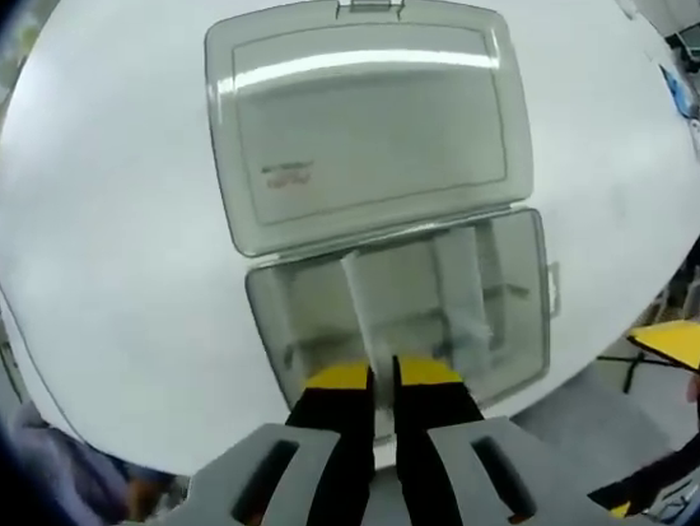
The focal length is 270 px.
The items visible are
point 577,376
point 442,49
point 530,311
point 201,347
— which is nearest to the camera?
point 442,49

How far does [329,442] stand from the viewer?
0.059 meters

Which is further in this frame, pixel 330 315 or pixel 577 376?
pixel 577 376

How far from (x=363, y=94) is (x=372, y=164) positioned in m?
0.036

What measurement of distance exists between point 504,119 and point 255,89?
13.6cm

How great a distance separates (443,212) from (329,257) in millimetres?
74

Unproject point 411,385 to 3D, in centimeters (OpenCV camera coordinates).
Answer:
(2.1, 4.4, 8.9)

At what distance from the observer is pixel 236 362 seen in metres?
0.172

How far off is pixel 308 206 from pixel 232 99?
0.066 m

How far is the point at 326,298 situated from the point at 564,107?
282mm

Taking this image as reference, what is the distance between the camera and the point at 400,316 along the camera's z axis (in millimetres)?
167

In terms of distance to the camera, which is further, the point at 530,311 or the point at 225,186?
the point at 530,311

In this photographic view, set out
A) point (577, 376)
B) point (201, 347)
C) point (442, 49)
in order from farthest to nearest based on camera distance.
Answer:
1. point (577, 376)
2. point (201, 347)
3. point (442, 49)

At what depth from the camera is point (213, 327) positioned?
168 mm

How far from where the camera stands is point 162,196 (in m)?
0.155

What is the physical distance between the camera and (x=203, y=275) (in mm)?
164

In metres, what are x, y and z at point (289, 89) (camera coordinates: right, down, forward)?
(-0.030, -0.080, 0.106)

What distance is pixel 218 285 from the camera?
0.542 ft

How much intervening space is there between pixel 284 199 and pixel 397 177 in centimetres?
5.6

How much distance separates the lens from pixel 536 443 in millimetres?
43

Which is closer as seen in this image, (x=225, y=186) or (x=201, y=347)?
(x=225, y=186)

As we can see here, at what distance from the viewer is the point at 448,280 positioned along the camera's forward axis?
165 mm

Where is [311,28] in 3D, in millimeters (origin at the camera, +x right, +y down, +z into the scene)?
(-22, -109, 91)
